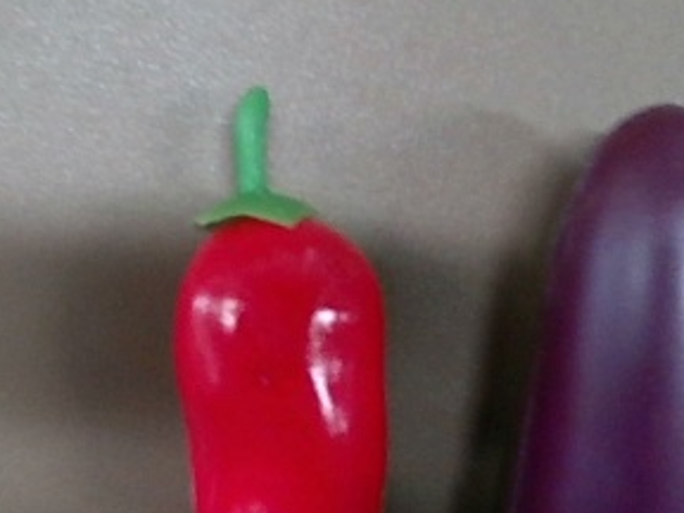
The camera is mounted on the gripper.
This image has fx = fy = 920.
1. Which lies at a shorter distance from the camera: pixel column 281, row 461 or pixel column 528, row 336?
Pixel column 281, row 461
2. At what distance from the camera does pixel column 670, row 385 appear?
Around 5.2 in
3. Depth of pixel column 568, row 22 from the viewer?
Around 6.4 in
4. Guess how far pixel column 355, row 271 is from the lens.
Around 5.4 in
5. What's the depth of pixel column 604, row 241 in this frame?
Around 5.3 in
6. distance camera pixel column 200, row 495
Around 5.5 in
